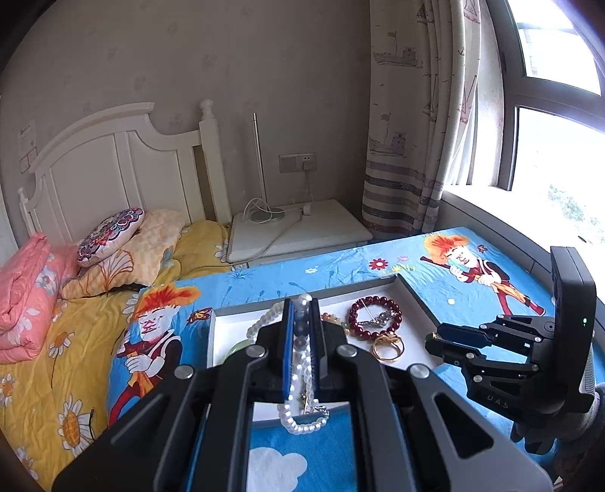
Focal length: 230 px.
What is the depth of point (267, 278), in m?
0.415
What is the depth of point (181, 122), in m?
0.834
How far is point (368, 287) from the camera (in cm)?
34.9
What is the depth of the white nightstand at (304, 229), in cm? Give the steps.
Real size ≈ 51.7 cm
Edge pixels: (229, 242), (358, 221)
Size in pixels = √((358 − 229)² + (242 − 221)²) = 131 px
Depth = focal length × real size ÷ size in pixels = 230 × 51.7 ÷ 131 = 90.8 cm
